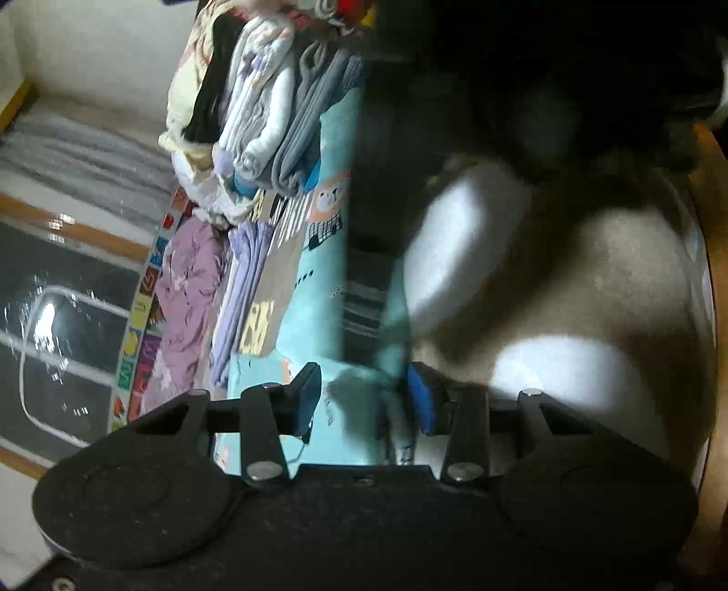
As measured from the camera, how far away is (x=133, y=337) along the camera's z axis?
1459 millimetres

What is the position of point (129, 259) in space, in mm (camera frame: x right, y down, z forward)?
(-1341, -187, 1580)

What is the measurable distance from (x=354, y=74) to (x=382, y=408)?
0.418m

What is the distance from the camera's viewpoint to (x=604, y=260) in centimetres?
8.7

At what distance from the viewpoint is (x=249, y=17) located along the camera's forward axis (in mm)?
311

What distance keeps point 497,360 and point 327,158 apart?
26.2 cm

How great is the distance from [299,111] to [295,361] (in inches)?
13.31

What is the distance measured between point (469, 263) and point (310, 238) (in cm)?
17.9

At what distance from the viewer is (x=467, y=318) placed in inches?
4.98

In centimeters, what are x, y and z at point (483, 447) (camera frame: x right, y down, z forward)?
(2.7, 3.5, 6.8)

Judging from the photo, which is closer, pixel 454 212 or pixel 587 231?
pixel 587 231

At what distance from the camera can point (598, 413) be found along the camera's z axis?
0.076 metres

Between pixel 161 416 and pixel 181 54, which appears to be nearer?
pixel 161 416

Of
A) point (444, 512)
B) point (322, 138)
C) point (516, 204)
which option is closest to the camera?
point (444, 512)

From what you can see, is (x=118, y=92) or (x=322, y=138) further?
(x=118, y=92)

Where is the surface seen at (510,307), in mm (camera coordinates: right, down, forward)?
(51, 5, 111)

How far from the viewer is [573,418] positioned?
0.073 metres

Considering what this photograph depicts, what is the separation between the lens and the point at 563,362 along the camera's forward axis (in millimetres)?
90

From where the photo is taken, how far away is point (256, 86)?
1.269 feet

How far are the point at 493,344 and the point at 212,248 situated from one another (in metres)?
1.430

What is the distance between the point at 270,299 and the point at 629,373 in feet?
1.260

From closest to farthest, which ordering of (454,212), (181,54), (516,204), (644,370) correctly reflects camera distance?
(644,370)
(516,204)
(454,212)
(181,54)

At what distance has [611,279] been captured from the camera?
8.3cm
